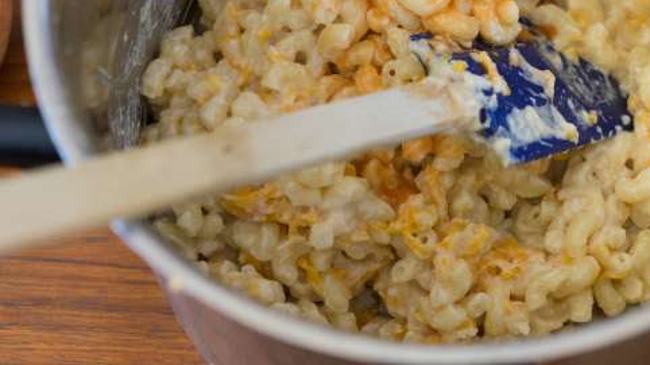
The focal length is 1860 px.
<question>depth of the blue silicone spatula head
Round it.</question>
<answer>Looks like 22 inches.</answer>
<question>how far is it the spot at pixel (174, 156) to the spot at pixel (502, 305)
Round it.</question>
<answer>Best guess: 5 inches.</answer>
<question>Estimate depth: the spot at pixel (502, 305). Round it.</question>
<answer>The camera is 21 inches from the spot at pixel (502, 305).</answer>
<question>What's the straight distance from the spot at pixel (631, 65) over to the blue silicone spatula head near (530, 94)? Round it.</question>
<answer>Close to 2 inches.</answer>
